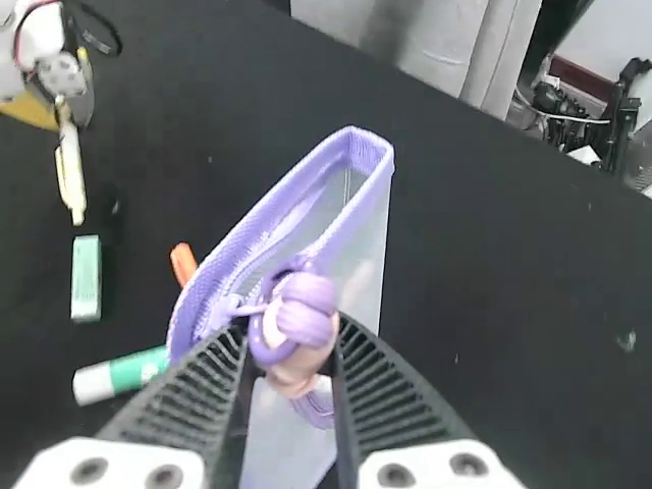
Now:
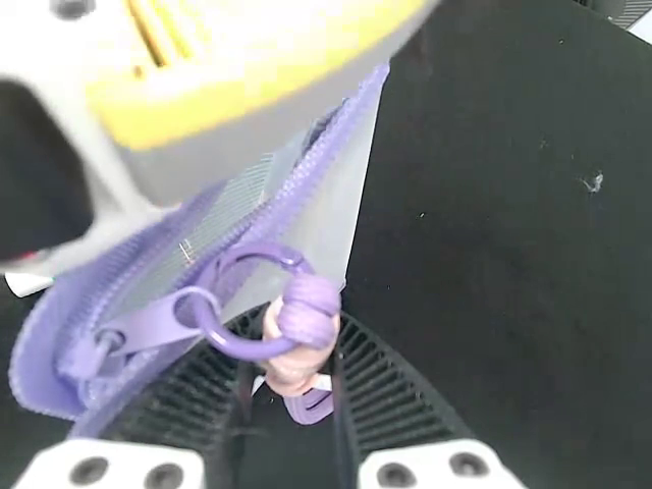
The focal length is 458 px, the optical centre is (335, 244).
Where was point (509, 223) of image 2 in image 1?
[543, 377]
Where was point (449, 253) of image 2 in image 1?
[483, 402]
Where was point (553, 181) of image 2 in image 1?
[586, 338]
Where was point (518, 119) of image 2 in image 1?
[550, 275]
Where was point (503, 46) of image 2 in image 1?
[536, 208]
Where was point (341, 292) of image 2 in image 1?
hidden
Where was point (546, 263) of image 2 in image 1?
[581, 422]
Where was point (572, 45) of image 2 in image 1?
[601, 210]
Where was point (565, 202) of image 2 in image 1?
[599, 360]
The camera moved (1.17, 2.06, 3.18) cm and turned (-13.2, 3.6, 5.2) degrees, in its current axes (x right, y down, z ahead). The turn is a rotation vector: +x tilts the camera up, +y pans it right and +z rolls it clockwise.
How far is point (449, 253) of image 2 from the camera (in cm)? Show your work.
In image 1: (483, 402)
Lens distortion: small
Corrected for the turn = (483, 402) rotated by (13.2, -3.6, -5.2) degrees = (454, 277)
Shift in y = 277 - 253 = 24 px
Pixels from centre = 277 - 244 = 33 px
Depth = (focal length * move down - pixels from centre * move ahead) / shift = (458 * 2.06 - 33 * 3.18) / 24 = (943.48 - 104.94) / 24 = 838.54 / 24 = 34.9 cm
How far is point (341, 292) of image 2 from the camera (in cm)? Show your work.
In image 1: hidden, so can't triangulate
Depth by eye ~ 32.8 cm
